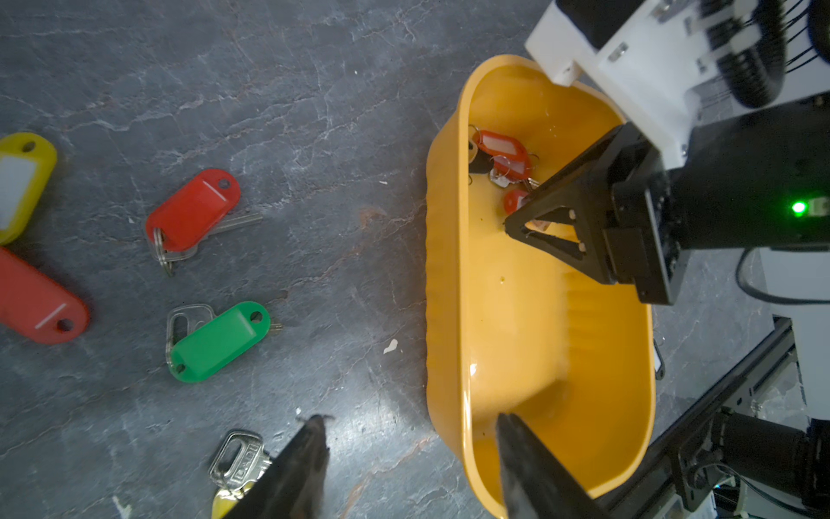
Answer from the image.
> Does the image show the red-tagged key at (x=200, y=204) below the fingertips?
no
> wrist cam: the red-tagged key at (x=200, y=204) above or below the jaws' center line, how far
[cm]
up: 4.4 cm
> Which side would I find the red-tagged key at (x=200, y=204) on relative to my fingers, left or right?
left
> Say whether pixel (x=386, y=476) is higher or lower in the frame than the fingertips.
lower
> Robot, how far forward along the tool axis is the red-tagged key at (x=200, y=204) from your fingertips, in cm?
8.7 cm
